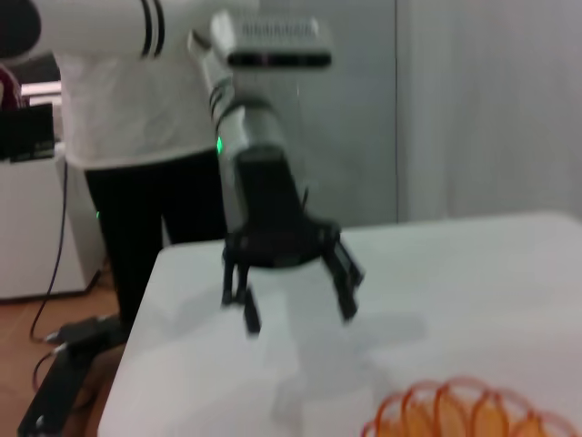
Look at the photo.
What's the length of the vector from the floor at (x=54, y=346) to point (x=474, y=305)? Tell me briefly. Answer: Roughly 144.6 centimetres.
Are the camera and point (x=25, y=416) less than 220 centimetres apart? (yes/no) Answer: yes
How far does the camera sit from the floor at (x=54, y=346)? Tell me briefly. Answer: About 166.4 centimetres.
